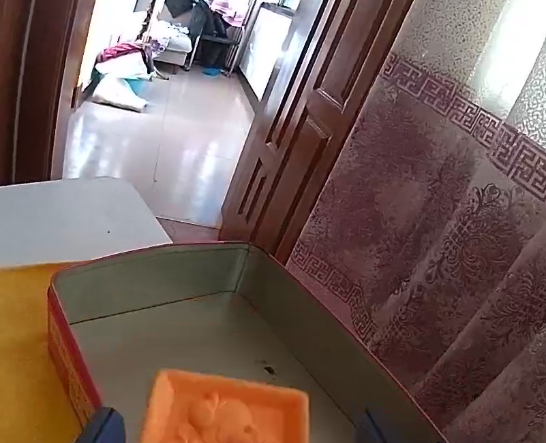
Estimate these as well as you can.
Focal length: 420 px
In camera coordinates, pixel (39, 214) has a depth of 38 cm.
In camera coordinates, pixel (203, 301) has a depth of 35 cm.
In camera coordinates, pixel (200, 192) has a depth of 208 cm.
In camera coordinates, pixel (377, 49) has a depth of 88 cm.
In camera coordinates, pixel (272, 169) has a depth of 131 cm.
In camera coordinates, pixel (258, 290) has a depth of 35 cm.
